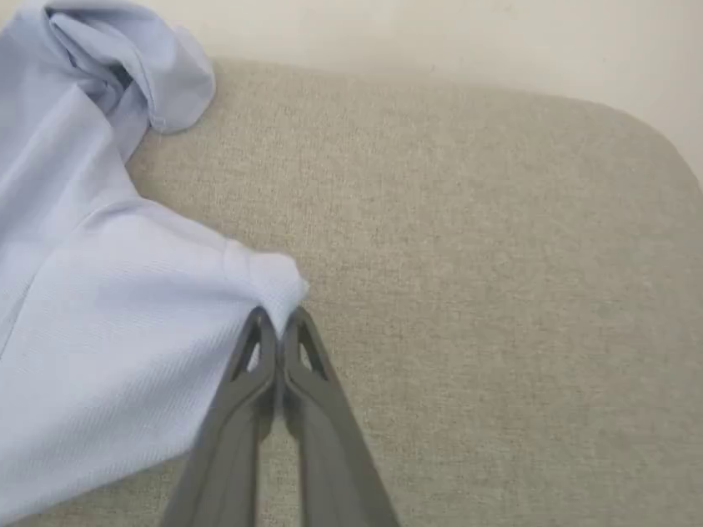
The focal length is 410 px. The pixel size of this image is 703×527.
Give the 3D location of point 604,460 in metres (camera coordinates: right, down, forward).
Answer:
(0.118, 0.093, 0.211)

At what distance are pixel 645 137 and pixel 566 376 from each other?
248 mm

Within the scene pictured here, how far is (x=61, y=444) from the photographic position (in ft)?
0.40

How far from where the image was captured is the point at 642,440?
22.2 cm

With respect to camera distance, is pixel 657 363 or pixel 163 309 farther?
pixel 657 363

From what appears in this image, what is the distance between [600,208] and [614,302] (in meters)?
0.07

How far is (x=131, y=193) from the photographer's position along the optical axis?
0.19 m

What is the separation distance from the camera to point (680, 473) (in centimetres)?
22.1

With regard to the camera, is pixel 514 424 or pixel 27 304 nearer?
pixel 27 304

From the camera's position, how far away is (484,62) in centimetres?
45.3

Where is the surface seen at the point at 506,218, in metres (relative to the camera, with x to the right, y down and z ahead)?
(0.093, -0.028, 0.270)

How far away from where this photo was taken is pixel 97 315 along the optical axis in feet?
0.45

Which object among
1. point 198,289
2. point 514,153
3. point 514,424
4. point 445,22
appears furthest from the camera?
point 445,22

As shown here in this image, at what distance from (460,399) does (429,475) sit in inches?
1.51

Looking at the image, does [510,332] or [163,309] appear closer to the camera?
[163,309]

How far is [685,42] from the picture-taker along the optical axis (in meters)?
0.43

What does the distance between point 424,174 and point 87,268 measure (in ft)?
0.67

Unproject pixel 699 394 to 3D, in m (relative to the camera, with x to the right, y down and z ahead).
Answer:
(0.184, 0.070, 0.244)

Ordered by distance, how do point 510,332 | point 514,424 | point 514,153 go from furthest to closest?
1. point 514,153
2. point 510,332
3. point 514,424

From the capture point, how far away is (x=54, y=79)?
0.666ft

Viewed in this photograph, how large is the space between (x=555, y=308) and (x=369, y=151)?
0.469ft

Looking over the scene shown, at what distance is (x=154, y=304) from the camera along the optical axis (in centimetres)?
13.4

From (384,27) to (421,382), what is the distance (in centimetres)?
35.8
